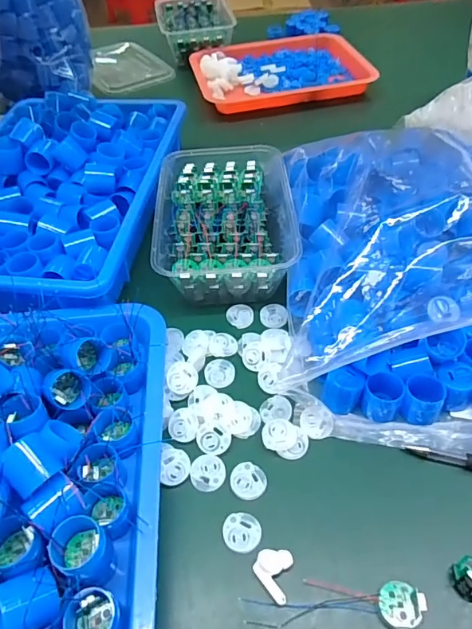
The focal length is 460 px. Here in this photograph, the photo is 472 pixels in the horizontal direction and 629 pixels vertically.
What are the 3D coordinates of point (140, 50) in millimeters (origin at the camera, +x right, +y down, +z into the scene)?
(-193, -535, 939)

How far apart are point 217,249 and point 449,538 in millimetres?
300

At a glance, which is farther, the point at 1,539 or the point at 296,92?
the point at 296,92

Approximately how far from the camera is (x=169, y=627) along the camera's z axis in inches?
11.39

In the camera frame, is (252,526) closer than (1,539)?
No

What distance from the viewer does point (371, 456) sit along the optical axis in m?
0.35

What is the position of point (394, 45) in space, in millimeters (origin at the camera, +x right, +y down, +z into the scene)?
(489, -832, 1436)

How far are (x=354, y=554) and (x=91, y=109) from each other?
0.57m

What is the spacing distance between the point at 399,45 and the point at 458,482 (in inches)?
58.24

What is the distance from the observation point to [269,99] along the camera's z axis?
0.75 meters

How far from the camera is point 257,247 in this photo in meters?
0.45

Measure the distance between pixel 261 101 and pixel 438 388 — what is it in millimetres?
572

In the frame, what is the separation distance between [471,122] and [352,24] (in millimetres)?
1183

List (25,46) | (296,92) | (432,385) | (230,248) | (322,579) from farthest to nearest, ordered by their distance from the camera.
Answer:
(296,92), (25,46), (230,248), (432,385), (322,579)

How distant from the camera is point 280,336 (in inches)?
16.33

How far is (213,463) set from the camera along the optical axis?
1.145ft

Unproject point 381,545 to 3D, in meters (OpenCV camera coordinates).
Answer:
(0.098, 0.156, 0.312)

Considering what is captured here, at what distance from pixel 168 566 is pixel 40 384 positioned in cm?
16.1

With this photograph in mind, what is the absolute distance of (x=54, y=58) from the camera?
0.69m

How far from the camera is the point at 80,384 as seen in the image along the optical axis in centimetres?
36.6

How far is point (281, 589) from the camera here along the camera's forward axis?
29.2cm

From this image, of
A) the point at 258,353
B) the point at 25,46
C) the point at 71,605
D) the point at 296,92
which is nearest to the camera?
the point at 71,605
